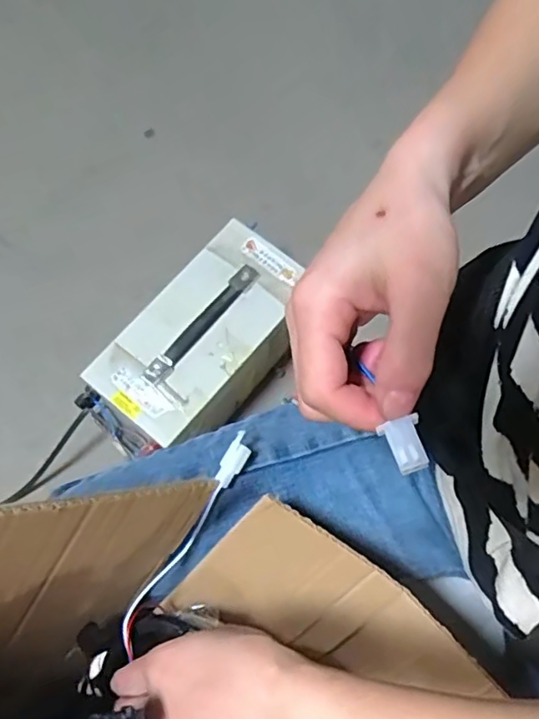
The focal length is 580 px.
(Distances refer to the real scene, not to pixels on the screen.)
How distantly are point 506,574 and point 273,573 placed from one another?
0.474ft

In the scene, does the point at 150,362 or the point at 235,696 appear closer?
the point at 235,696

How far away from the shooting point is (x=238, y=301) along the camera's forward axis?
2.511ft

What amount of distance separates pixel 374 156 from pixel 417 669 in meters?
2.184

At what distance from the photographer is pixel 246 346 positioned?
0.747 metres

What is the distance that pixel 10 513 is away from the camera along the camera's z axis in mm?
236

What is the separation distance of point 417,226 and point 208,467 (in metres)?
0.224

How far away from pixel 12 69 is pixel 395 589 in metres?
1.527

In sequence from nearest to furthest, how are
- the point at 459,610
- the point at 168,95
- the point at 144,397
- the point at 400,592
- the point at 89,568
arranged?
the point at 89,568 < the point at 400,592 < the point at 459,610 < the point at 144,397 < the point at 168,95

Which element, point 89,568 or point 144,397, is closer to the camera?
point 89,568

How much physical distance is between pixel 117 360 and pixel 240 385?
164 mm

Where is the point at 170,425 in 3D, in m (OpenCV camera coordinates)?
(-0.122, 0.085, 0.704)

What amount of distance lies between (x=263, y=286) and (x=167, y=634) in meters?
0.521

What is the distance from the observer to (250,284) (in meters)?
0.776

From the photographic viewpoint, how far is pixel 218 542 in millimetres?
370

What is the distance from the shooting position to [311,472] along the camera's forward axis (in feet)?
1.301

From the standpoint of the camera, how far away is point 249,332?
29.61 inches

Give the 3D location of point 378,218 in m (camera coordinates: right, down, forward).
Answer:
(0.040, -0.050, 0.223)

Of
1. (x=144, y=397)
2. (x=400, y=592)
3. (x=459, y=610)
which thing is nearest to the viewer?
(x=400, y=592)

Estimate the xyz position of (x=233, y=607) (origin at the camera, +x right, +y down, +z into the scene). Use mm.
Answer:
(-26, 173, 385)

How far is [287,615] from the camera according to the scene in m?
0.385

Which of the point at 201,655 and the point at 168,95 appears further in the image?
the point at 168,95

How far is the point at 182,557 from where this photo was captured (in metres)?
0.356
